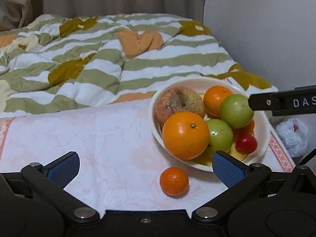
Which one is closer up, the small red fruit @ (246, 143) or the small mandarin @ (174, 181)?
The small mandarin.

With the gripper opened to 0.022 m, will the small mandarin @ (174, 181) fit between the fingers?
No.

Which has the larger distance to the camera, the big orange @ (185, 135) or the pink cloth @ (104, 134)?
The pink cloth.

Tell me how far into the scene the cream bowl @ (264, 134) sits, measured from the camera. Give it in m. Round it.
0.29 m.

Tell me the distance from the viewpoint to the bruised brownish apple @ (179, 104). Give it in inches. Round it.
11 in.

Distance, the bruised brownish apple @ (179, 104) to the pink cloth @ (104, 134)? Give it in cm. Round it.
13 cm.

